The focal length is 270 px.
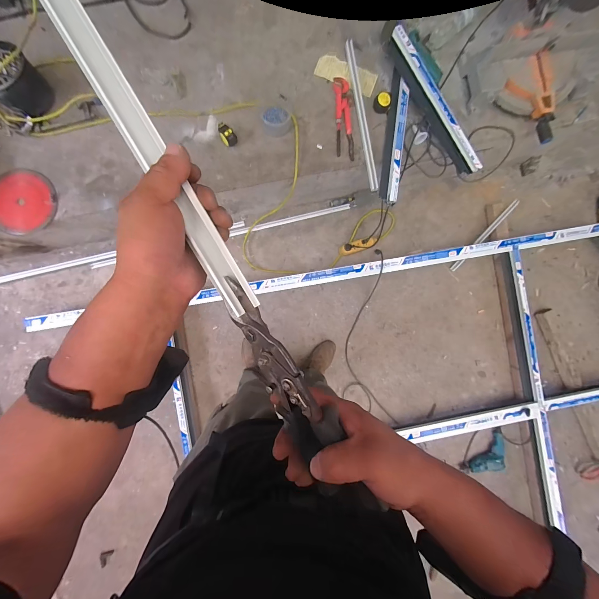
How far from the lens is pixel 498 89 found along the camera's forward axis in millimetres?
885

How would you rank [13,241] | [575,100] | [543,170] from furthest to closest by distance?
[543,170]
[13,241]
[575,100]

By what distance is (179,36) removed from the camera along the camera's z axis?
36.06 inches

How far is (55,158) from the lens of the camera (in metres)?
0.936

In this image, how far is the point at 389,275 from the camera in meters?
1.220

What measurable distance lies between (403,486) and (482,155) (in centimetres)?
122.9

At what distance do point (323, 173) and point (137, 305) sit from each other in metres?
0.946

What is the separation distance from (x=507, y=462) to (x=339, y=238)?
1.239 m

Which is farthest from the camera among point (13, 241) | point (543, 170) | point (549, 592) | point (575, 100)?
point (543, 170)

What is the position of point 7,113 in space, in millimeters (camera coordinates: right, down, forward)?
(-954, -610, 876)

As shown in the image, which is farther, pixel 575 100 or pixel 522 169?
pixel 522 169

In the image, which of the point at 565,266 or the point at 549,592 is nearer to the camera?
the point at 549,592

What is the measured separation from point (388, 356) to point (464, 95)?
3.458ft

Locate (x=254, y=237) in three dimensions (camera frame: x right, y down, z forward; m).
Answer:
(-0.203, -0.280, 1.219)

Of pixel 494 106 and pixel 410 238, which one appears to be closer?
pixel 494 106

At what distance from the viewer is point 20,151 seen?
2.984ft

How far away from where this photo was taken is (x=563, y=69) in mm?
878

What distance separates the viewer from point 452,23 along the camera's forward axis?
91.7 centimetres

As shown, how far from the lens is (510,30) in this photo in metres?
0.886

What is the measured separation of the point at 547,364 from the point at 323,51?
1501 millimetres

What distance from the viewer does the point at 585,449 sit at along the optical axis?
1059 mm

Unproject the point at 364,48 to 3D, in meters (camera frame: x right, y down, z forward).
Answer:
(0.230, -0.887, 0.944)

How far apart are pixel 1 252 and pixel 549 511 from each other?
2351mm
